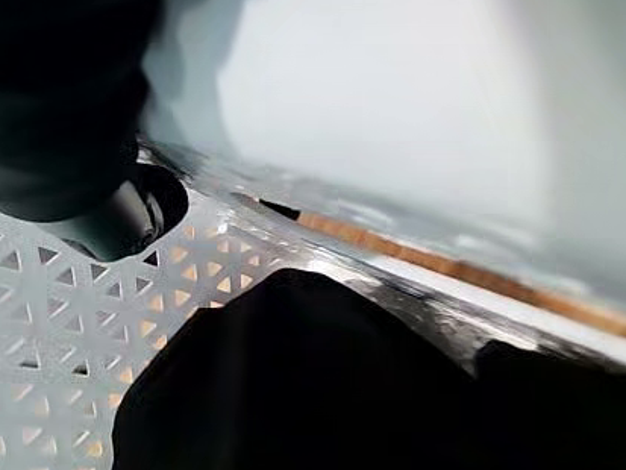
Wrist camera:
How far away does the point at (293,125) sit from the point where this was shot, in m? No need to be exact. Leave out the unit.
0.07
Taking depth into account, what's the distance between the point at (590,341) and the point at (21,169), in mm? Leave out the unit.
103
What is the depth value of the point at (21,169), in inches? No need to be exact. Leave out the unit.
2
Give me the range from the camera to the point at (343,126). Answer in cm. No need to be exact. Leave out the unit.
6
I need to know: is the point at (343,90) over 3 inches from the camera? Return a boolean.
False
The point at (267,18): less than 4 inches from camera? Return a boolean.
True
